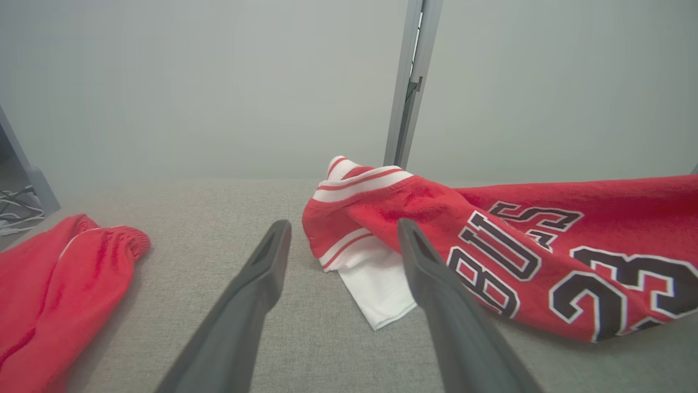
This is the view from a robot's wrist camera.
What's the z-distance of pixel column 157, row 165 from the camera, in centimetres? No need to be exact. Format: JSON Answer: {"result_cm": 70}
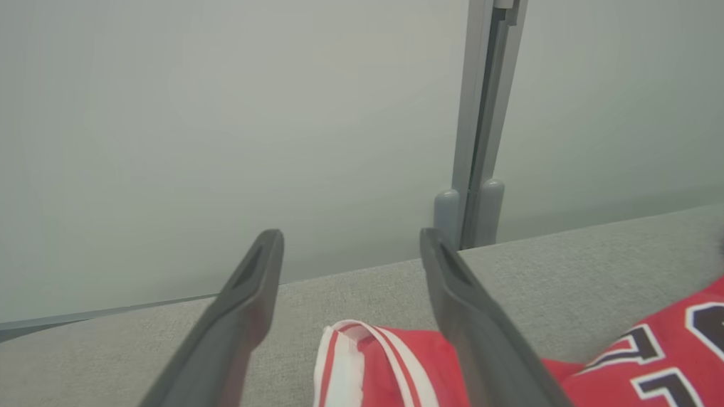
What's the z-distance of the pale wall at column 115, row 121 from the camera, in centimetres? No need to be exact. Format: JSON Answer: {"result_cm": 42}
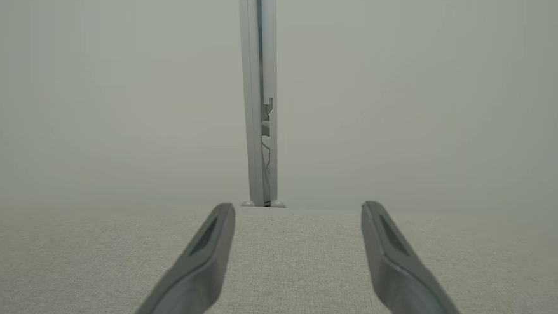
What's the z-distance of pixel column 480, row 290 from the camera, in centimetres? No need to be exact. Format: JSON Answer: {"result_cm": 31}
